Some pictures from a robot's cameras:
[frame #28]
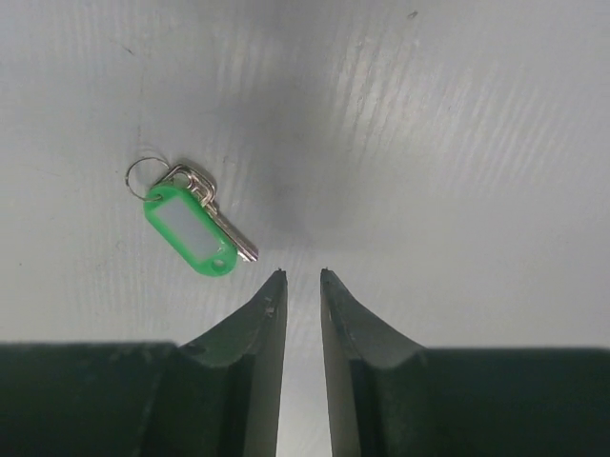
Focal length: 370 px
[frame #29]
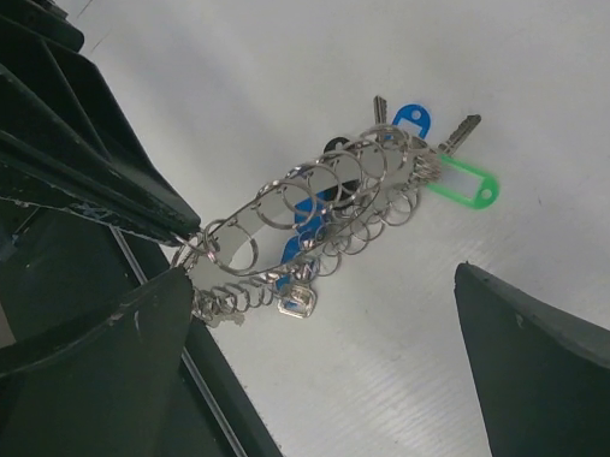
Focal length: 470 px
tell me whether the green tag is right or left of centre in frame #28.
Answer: left
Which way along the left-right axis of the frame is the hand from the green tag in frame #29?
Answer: left
